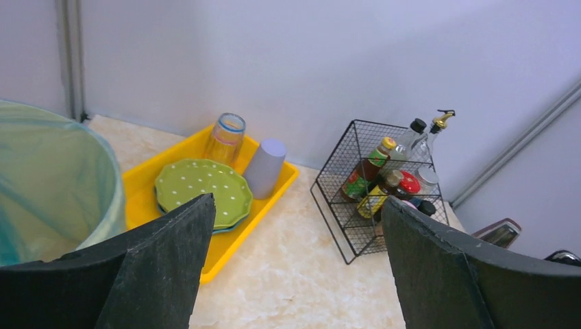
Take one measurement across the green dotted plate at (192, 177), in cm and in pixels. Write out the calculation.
True span ≈ 19.2 cm
Opposite edges: (159, 174), (249, 208)
Span in pixels = √((249 − 159)² + (208 − 174)²) = 96 px
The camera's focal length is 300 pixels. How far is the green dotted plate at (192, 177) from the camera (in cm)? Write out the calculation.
Depth = focal length × true span / span in pixels = 300 × 19.2 / 96 = 60.0 cm
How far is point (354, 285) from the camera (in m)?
0.626
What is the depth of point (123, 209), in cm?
29.1
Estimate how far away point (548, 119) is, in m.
0.846
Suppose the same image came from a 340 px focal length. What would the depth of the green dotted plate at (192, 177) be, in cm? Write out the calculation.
Depth = focal length × true span / span in pixels = 340 × 19.2 / 96 = 68.0 cm
